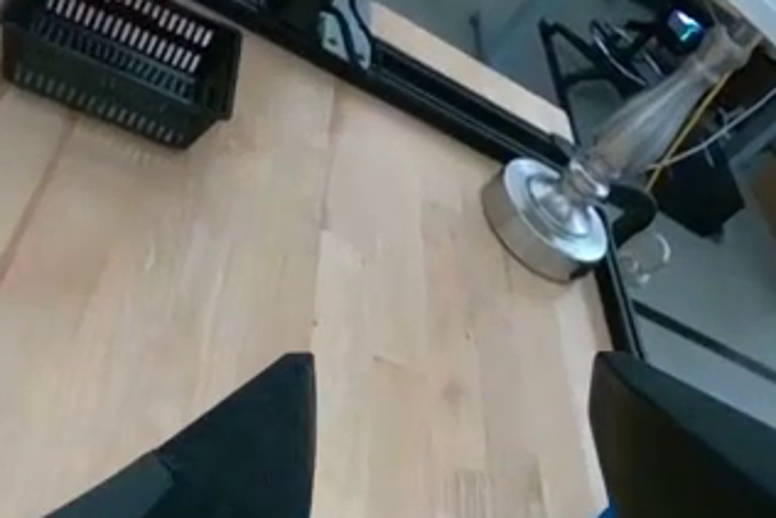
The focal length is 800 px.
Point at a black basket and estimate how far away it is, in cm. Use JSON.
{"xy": [104, 18], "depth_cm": 58.1}
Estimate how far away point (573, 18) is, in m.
3.481
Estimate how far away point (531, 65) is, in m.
3.148
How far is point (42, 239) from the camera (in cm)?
45.7
